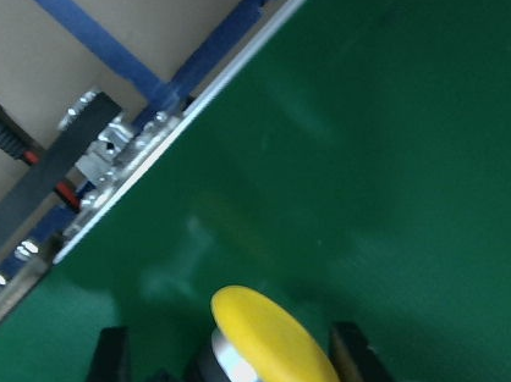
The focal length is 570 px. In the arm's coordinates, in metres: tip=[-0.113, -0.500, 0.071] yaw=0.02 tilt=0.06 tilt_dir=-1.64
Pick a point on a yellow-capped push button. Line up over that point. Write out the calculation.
Yellow-capped push button: pixel (270, 339)
Spot straight below the gripper: (227, 355)
Gap right in the picture ~ 0.009 m
Gap up in the picture ~ 0.014 m
Picture right, in the arm's axes = (cos(yaw), sin(yaw)) = (cos(0.02), sin(0.02)) = (1.000, 0.020)
Picture up, in the arm's axes = (-sin(yaw), cos(yaw)) = (-0.020, 1.000)
Move = gap right * picture right + gap up * picture up = 0.009 * (1.000, 0.020) + 0.014 * (-0.020, 1.000) = (0.009, 0.014) m
Goal = tip + move = (-0.113, -0.500) + (0.009, 0.014) = (-0.104, -0.486) m
Length of the move = sqrt(0.009**2 + 0.014**2) = 0.017 m
Lined up before the move (within 0.02 m)? 0.017 < 0.02, so yes
